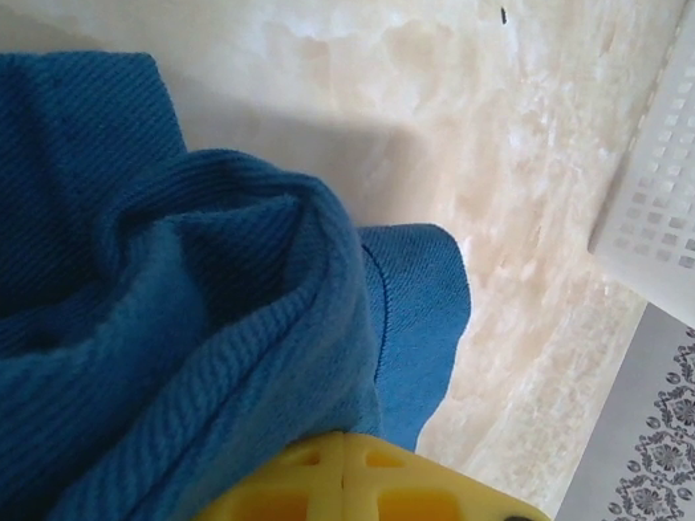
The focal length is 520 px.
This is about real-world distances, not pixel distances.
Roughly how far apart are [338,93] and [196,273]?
0.302 ft

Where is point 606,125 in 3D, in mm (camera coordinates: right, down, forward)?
(157, -82, 317)

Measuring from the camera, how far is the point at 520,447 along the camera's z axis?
1.362 feet

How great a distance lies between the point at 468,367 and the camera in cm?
29.0

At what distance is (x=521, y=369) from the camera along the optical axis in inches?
13.92

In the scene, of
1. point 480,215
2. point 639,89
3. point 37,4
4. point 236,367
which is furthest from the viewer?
point 639,89

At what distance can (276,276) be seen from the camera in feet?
0.279

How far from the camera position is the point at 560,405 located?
0.455 metres

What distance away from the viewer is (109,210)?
0.314 ft

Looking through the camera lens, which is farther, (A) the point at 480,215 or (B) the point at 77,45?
(A) the point at 480,215

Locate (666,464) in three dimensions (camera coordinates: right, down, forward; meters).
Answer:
(0.373, 0.239, 0.605)

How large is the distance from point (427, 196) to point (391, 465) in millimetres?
143

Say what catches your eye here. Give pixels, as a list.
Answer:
- pants [124, 317]

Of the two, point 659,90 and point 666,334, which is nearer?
point 659,90

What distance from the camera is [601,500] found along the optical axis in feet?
2.104

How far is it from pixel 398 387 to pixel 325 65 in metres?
0.093

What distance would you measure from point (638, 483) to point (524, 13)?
61.3 centimetres

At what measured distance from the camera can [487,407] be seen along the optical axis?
332 mm
